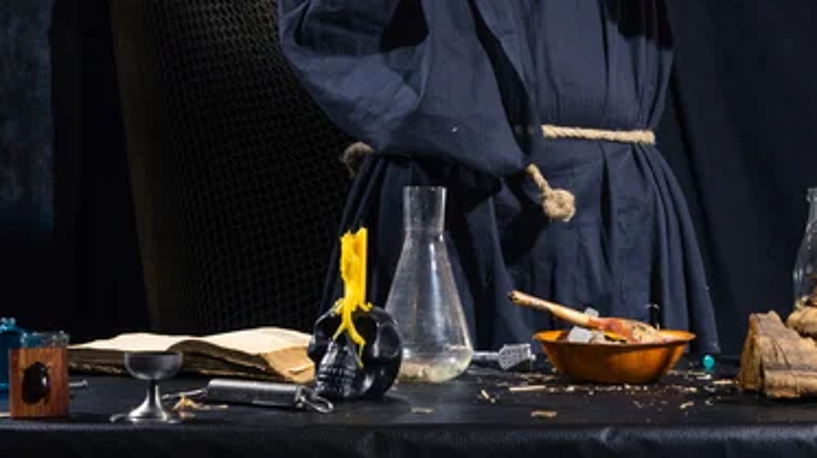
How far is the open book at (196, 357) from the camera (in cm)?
295.1
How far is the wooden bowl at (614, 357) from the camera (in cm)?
290.1
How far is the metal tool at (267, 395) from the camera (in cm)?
279.4
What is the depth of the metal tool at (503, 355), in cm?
303.6
